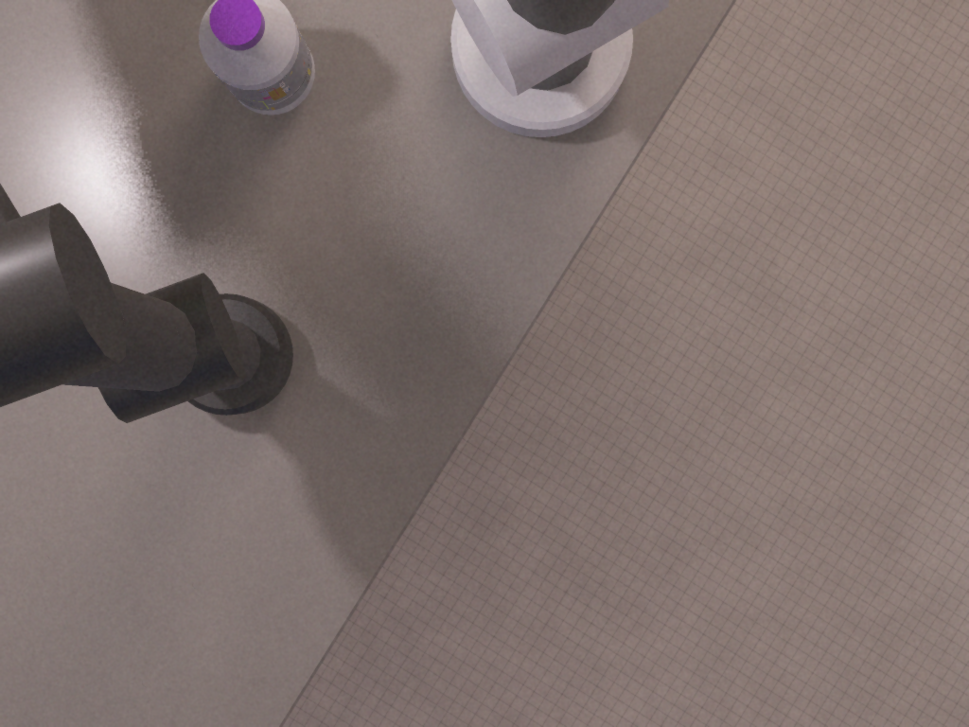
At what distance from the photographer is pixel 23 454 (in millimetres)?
884

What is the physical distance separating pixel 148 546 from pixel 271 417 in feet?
0.391

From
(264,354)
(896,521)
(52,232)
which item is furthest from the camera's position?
(896,521)

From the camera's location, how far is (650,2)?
71.6cm

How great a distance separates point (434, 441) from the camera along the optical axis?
88.4 cm

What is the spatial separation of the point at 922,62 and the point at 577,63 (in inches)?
36.63

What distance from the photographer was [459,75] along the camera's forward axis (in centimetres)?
85.6

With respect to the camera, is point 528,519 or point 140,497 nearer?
point 140,497

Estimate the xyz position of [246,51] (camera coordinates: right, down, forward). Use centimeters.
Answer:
(-14.0, -18.4, 77.7)

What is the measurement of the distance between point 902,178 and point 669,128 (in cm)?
28.7

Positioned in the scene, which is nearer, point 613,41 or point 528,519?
point 613,41

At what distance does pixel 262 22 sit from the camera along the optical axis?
2.510 ft

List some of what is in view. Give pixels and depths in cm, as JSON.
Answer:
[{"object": "bottle", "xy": [257, 54], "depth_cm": 78.1}]

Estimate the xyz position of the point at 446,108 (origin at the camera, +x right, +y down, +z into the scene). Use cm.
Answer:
(-2.6, -17.2, 88.7)

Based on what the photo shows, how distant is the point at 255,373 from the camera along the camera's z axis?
2.788 ft

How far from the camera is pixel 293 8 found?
0.888 m

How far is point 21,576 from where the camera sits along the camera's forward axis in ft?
2.897

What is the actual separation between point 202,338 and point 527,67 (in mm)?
226
